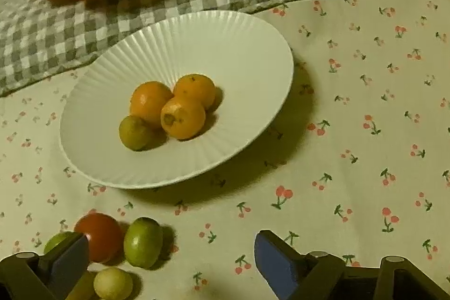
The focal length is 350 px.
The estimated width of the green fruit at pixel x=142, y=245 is 3 centimeters.
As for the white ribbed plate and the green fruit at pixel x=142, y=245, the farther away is the white ribbed plate.
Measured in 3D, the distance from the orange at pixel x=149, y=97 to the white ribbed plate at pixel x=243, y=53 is 10 centimeters.
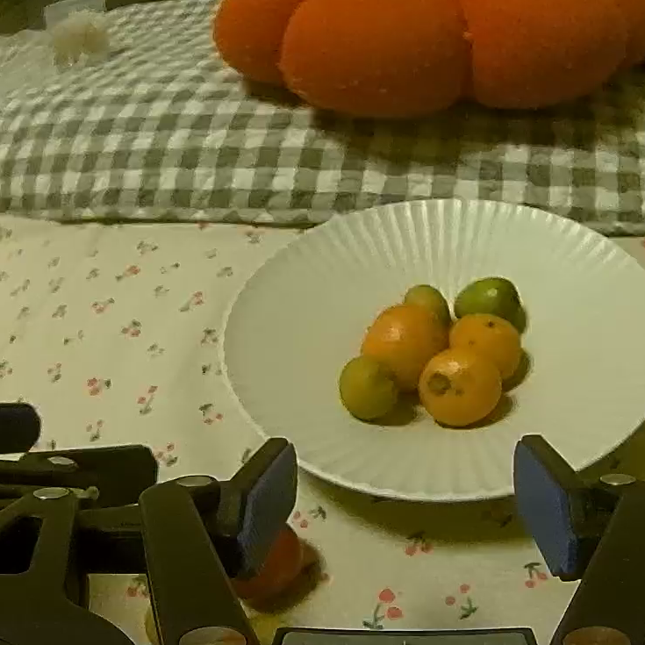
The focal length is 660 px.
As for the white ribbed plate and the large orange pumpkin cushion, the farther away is the large orange pumpkin cushion.
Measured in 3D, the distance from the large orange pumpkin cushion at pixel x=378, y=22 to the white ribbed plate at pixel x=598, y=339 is 24 centimeters.
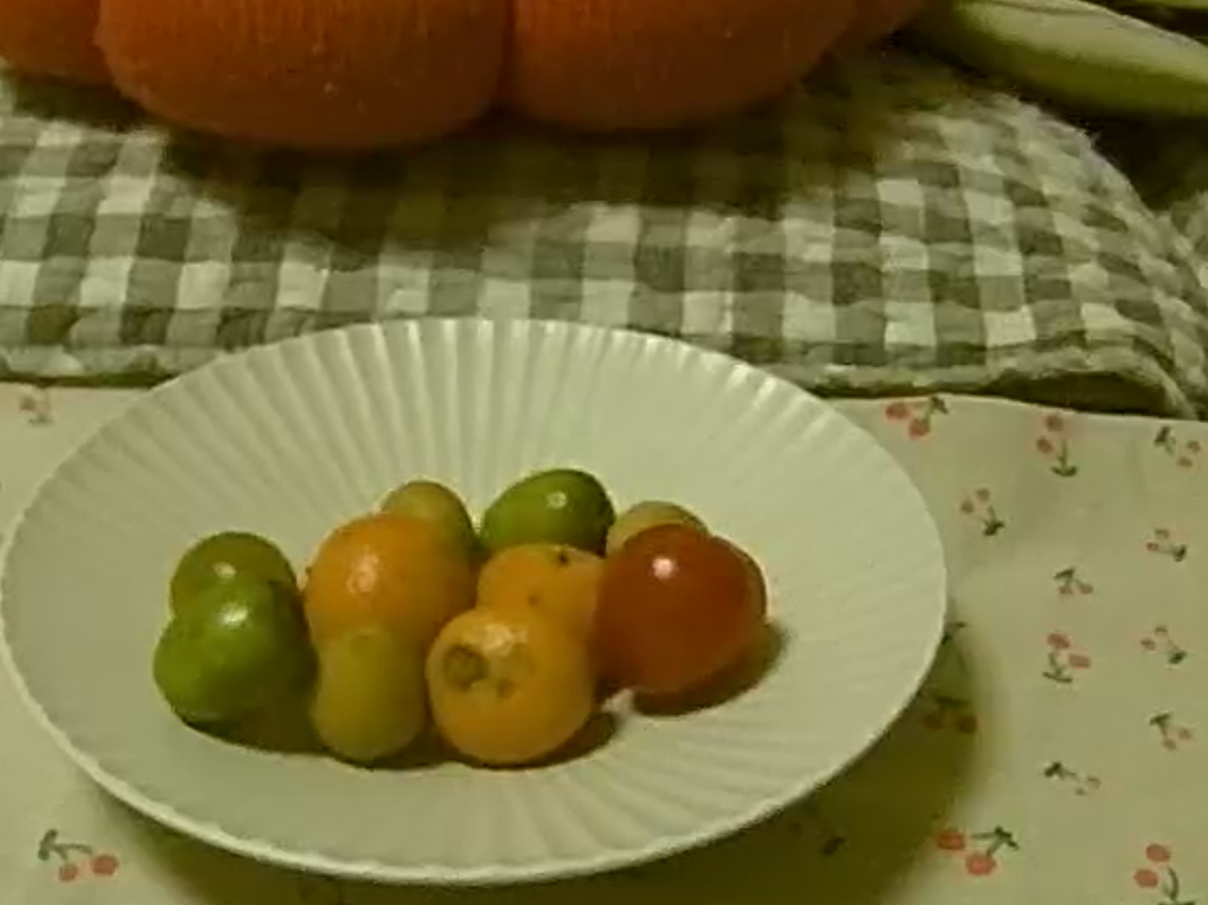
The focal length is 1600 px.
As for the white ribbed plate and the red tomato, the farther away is the white ribbed plate.
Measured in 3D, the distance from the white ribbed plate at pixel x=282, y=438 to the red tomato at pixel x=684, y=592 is 13 centimeters.
